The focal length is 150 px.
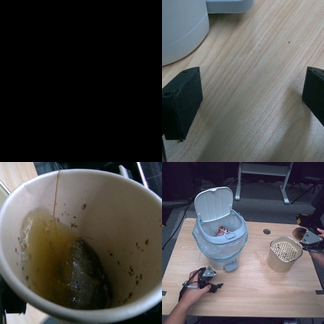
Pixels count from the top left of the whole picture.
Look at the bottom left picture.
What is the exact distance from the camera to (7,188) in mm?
306

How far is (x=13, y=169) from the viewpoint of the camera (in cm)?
34.0

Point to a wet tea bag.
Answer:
(86, 279)

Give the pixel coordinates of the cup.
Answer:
(130, 223)

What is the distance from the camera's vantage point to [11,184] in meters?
0.324

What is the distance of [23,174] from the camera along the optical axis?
36.6 centimetres
